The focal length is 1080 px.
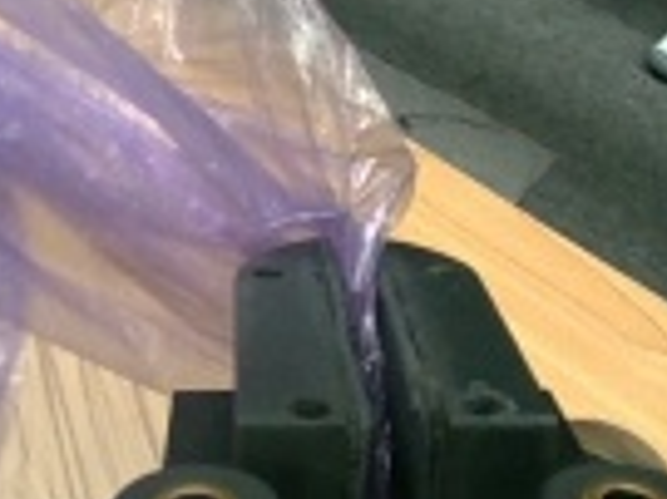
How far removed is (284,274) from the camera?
0.103 m

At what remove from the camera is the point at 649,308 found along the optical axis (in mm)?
376

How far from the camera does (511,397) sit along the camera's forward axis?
80mm

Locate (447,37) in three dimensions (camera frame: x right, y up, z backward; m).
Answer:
(0.159, 0.303, -1.548)

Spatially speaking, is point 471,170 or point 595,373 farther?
point 471,170

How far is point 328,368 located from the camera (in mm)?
84

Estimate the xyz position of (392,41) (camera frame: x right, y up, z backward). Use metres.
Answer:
(0.081, 0.291, -1.519)

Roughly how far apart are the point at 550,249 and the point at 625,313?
0.034 meters

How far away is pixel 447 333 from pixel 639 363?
0.286 metres

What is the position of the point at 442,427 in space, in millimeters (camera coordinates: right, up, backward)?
(8, -13, -77)

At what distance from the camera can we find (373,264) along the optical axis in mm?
109

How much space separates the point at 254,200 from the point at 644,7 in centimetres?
167.0

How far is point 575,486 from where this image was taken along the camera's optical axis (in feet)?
0.239

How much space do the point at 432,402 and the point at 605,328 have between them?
0.299m

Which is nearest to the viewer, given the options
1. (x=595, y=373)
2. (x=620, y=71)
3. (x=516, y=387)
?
(x=516, y=387)

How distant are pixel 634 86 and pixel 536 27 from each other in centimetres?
16.8

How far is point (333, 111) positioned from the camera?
134 mm

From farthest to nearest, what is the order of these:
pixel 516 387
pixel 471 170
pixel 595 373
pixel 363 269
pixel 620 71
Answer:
pixel 620 71
pixel 471 170
pixel 595 373
pixel 363 269
pixel 516 387

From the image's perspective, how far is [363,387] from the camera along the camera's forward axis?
0.083 m

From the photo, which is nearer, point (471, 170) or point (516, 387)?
point (516, 387)

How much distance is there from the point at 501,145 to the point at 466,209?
1051 millimetres

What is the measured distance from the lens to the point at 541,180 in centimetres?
139.3

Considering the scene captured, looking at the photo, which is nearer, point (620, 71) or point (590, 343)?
point (590, 343)
